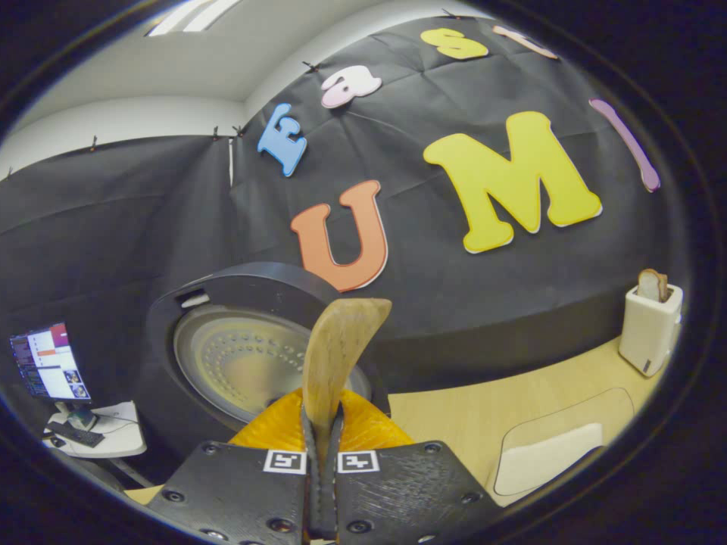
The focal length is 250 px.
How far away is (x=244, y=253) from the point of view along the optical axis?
91.8cm

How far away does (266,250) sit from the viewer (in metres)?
0.880

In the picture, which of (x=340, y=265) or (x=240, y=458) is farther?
(x=340, y=265)

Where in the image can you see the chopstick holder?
[650,328]

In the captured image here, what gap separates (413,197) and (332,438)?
0.618m

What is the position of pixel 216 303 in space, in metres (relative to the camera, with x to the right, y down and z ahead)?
(-0.103, 0.023, 0.152)

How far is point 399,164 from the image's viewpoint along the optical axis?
60.9cm

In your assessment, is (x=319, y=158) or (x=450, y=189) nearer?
(x=450, y=189)

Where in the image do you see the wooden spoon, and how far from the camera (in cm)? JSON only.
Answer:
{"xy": [333, 356], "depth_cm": 9.9}

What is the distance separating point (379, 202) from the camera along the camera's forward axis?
65.4 cm

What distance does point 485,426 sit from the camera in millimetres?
346

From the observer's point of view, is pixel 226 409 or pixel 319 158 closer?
pixel 226 409

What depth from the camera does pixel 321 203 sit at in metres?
0.749

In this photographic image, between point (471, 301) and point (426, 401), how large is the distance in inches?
11.56

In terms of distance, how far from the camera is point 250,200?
90.1 cm

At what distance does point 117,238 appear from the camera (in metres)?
0.616

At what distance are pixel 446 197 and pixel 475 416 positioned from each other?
0.553 meters

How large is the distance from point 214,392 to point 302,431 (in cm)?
18.9

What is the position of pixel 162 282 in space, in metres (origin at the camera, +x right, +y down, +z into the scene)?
(-0.753, 0.024, 0.719)
